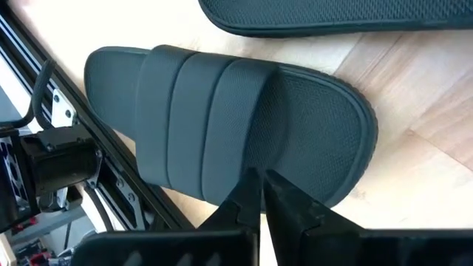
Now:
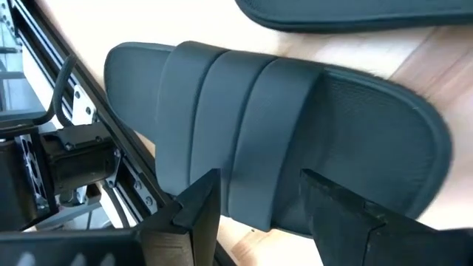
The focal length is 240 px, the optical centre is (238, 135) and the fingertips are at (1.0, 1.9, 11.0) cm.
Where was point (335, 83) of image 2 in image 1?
[290, 78]
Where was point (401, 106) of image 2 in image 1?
[340, 98]
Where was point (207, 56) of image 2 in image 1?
[178, 58]
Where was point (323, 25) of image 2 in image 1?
[277, 31]
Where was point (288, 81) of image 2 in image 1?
[248, 77]
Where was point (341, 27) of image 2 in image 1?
[293, 33]
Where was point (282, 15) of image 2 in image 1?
[242, 21]
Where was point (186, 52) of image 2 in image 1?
[160, 55]
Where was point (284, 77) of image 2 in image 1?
[243, 75]
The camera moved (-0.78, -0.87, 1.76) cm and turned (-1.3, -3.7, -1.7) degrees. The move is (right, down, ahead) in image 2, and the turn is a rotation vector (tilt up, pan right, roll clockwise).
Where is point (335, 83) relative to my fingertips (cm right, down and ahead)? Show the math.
Same point in image 1: (290, 78)
Lens distortion: small
Without the rotation = (290, 78) rotated by (1.3, 3.7, 1.7) degrees = (309, 73)
Parallax in x = 309 − 335 = -26 px
Pixels from centre = 309 − 238 = 71 px
Depth = (focal length × move right − pixels from centre × move ahead) ÷ parallax = (240 × (-0.78) − 71 × 1.76) ÷ (-26) = (-187.2 − 124.96) ÷ (-26) = -312.16 ÷ (-26) = 12.0 cm
Right of the camera = (x − centre x) × depth ÷ focal length = (335 − 238) × 12.0 ÷ 240 = 4.8 cm
Down from the camera = (y − centre y) × depth ÷ focal length = (83 − 135) × 12.0 ÷ 240 = -2.6 cm
Offset = (right, down, depth) − fingertips = (4.8, -2.6, 12.0) − (1.0, 1.9, 11.0) = (3.8, -4.5, 1.0) cm
Between the fingers? no
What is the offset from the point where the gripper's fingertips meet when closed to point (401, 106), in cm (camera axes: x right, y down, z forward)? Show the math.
Same point in image 1: (340, 98)
Lens distortion: small
Without the rotation = (340, 98) rotated by (1.3, 3.7, 1.7) degrees = (360, 95)
Parallax in x = 360 − 401 = -41 px
Pixels from centre = 360 − 238 = 122 px
Depth = (focal length × move right − pixels from centre × move ahead) ÷ parallax = (240 × (-0.78) − 122 × 1.76) ÷ (-41) = (-187.2 − 214.72) ÷ (-41) = -401.92 ÷ (-41) = 9.8 cm
Right of the camera = (x − centre x) × depth ÷ focal length = (401 − 238) × 9.8 ÷ 240 = 6.7 cm
Down from the camera = (y − centre y) × depth ÷ focal length = (106 − 135) × 9.8 ÷ 240 = -1.2 cm
Offset = (right, down, depth) − fingertips = (6.7, -1.2, 9.8) − (1.0, 1.9, 11.0) = (5.7, -3.1, -1.2) cm
Between the fingers? no
